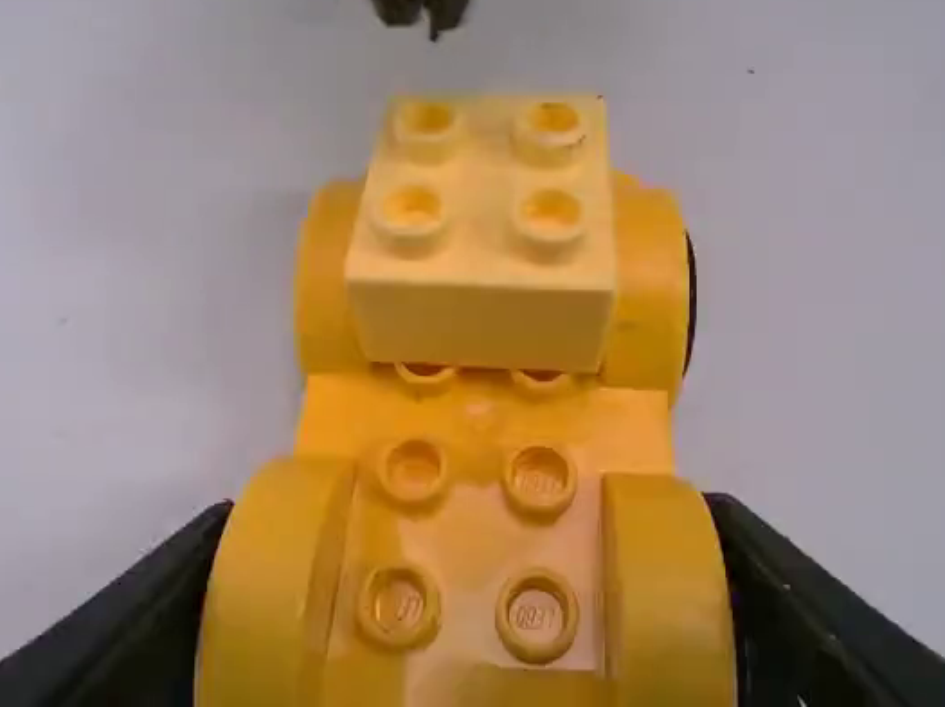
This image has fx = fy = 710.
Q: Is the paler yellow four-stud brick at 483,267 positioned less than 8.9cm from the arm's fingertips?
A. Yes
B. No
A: A
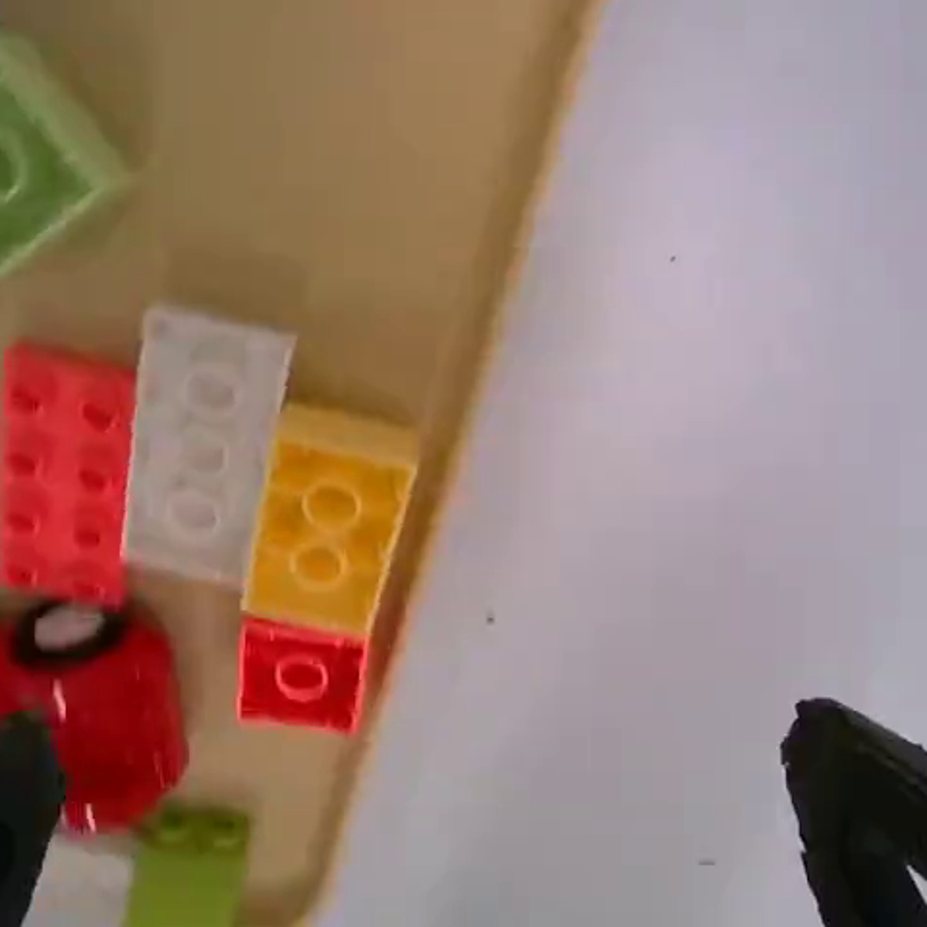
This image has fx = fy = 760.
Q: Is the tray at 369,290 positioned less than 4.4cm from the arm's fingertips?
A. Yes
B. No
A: B
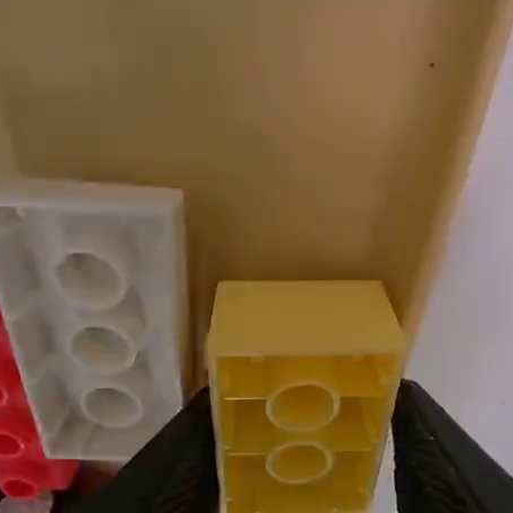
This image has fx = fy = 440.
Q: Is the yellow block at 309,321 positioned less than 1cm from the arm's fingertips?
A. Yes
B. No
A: B
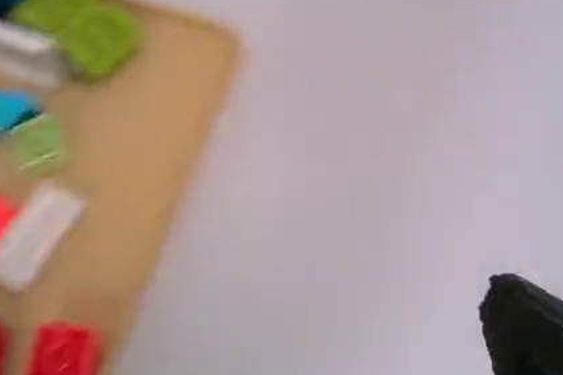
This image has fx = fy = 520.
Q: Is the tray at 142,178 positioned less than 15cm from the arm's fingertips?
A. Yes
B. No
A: B
